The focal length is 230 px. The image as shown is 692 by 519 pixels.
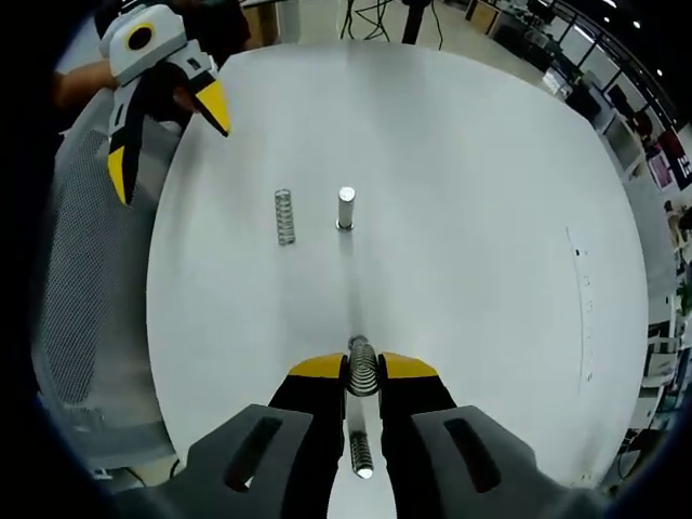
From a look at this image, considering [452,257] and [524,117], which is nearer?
[452,257]

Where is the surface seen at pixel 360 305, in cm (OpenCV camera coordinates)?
(0.5, 4.1, 18.9)

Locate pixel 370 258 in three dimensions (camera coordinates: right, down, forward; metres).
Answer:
(0.013, 0.002, 0.201)

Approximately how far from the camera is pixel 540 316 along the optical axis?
0.647 ft

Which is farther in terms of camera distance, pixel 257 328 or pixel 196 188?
pixel 196 188

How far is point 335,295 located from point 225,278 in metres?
0.103

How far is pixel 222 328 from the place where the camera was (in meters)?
0.174

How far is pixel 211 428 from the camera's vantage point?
144 millimetres

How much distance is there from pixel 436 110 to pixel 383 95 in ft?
0.258

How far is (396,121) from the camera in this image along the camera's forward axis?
0.251 meters

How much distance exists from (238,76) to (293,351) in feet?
1.450

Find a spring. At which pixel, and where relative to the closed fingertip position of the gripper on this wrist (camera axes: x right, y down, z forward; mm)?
(364, 377), offset (1, -3, -25)

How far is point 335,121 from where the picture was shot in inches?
9.60

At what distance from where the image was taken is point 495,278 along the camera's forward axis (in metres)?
0.205

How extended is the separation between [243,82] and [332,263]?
1.135 ft

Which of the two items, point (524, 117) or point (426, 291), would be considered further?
point (524, 117)

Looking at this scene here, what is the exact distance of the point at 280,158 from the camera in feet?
0.735

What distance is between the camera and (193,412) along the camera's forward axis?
5.74 inches
